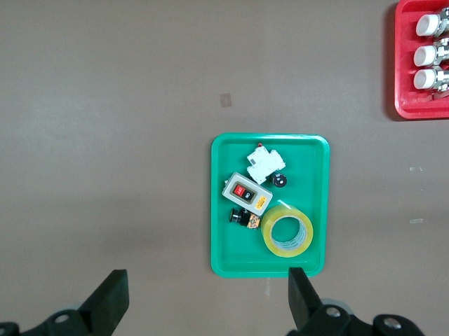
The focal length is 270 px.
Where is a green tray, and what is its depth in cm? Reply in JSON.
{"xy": [240, 255], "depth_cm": 64.9}
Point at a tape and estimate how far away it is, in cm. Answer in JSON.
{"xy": [289, 248], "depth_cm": 61.3}
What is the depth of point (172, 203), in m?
0.636
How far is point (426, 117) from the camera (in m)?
0.610
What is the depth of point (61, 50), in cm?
59.9
